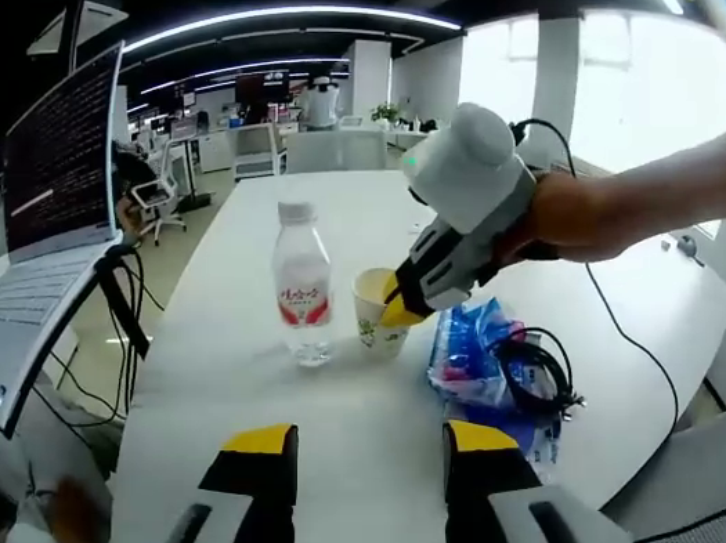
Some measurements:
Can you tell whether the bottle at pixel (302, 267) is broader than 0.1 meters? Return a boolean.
False
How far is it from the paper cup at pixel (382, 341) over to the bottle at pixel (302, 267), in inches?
They're about 4.7 inches apart.
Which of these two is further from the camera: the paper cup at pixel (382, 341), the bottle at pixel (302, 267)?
The paper cup is further away.
